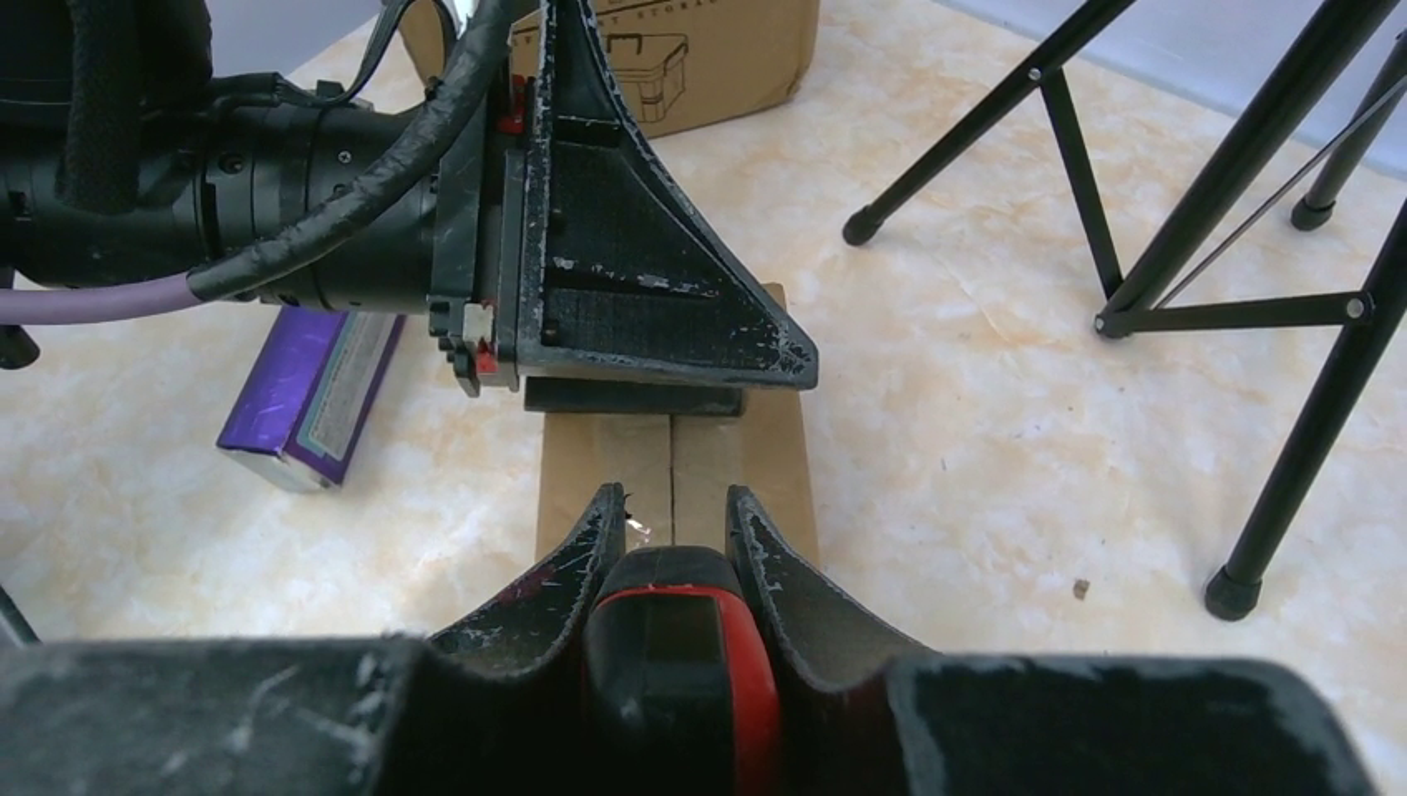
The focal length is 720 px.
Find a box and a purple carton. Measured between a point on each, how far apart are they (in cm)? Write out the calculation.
Box: pixel (676, 456), depth: about 25.2 cm
Purple carton: pixel (301, 410), depth: about 36.0 cm
Offset across the image: about 19.4 cm
Depth offset = 36.0 - 25.2 = 10.8 cm
Distance = sqrt(offset across the image^2 + depth offset^2) = sqrt(19.4^2 + 10.8^2) = 22.2 cm
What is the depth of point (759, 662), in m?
0.065
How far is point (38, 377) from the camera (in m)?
0.441
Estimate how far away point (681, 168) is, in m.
0.491
